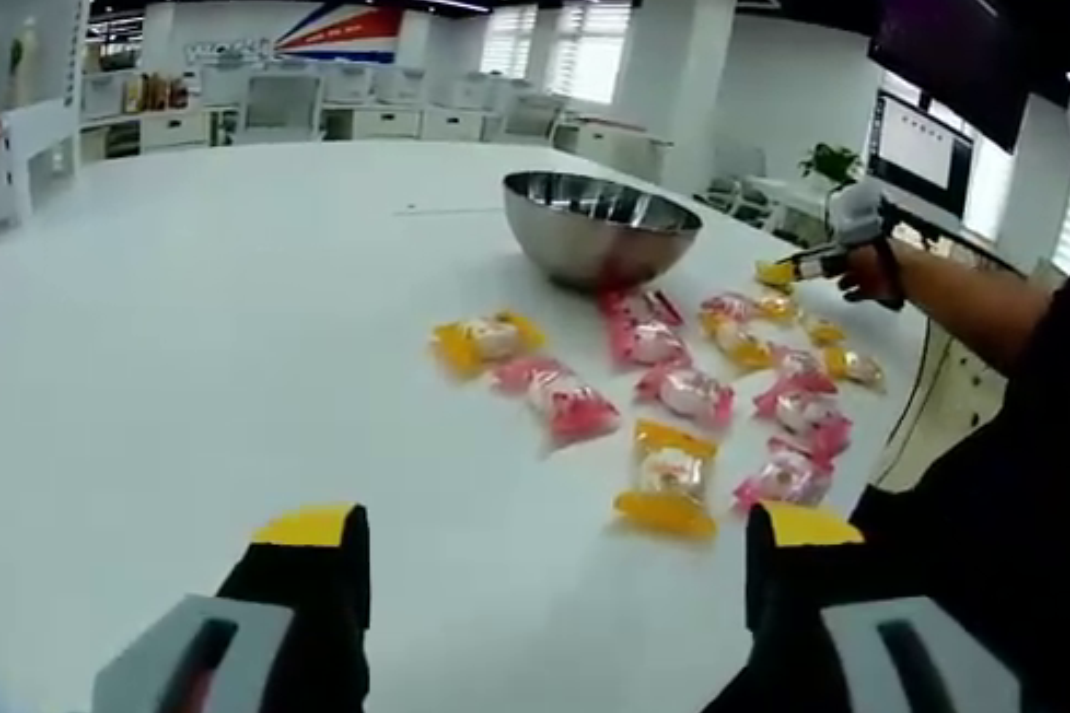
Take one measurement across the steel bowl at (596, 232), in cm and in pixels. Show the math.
Physical span ≈ 15.9 cm
Edge pixels: (508, 220), (685, 250)
Apparent span = sqrt((685 - 508)^2 + (250 - 220)^2) = 180 px
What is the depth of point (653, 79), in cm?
415.9
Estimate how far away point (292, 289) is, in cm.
34.4
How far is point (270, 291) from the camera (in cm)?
33.1
